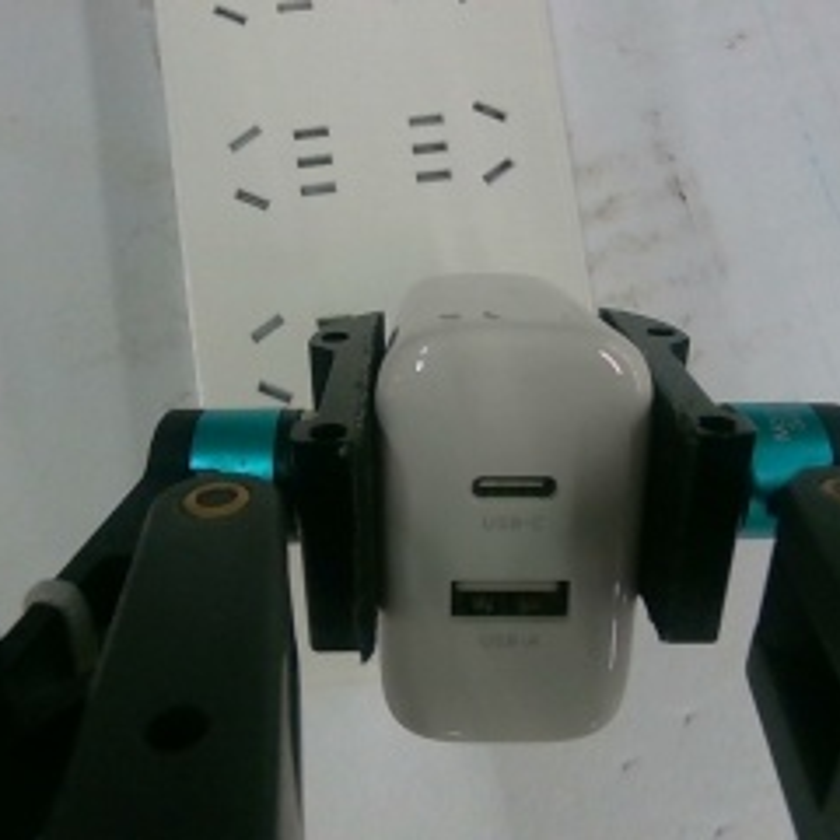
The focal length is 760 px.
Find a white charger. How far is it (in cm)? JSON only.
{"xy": [512, 526], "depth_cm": 9.7}
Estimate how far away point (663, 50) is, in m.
0.200
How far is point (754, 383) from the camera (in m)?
0.193
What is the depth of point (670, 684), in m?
0.187
